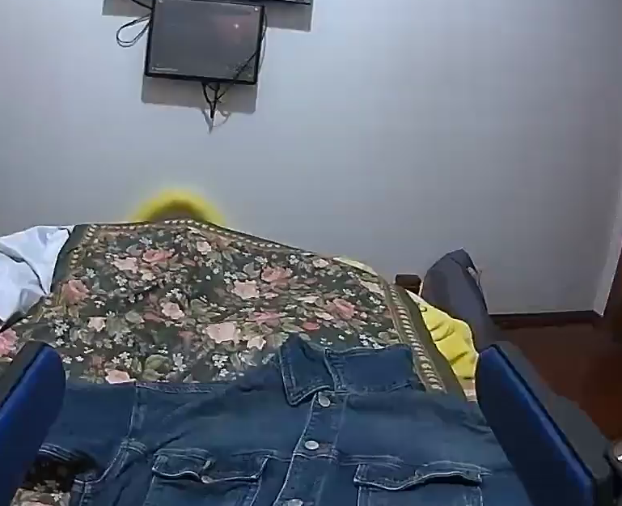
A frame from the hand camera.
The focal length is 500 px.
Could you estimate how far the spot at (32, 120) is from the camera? 1.61 m.
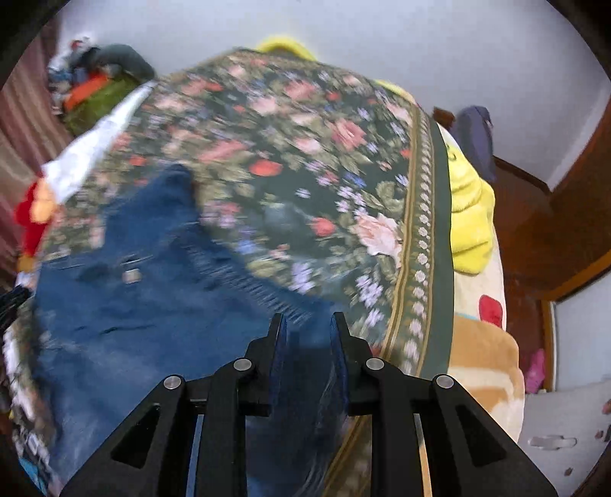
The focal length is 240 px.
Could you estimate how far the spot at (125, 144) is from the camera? 0.35 m.
